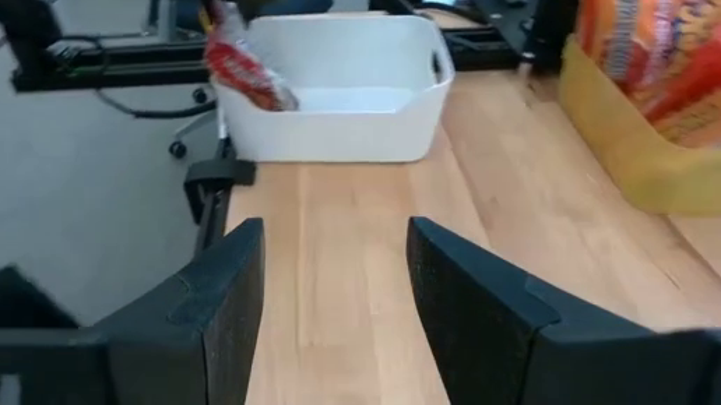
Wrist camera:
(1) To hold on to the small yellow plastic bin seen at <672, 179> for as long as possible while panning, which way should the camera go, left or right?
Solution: Right.
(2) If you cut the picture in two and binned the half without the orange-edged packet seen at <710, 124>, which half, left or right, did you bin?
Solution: Left.
